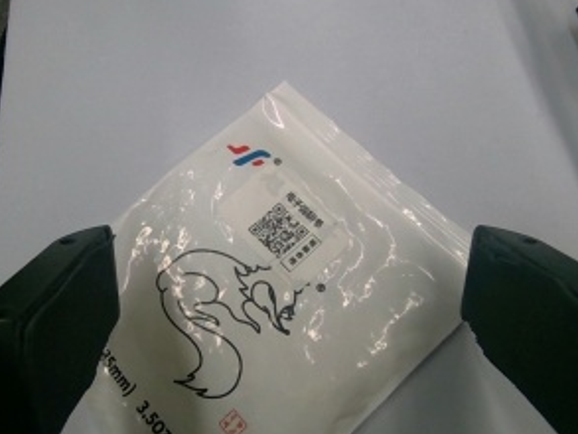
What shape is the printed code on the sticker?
The printed code is square.
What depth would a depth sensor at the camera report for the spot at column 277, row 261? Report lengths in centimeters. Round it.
approximately 11 centimetres
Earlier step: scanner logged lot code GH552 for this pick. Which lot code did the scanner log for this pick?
The scanner logged lot code GH552.
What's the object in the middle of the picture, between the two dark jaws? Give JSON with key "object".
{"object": "white bag"}
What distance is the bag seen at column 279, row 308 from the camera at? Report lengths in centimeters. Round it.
approximately 10 centimetres
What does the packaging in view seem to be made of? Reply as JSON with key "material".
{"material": "plastic"}
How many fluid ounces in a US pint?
16 fluid ounces
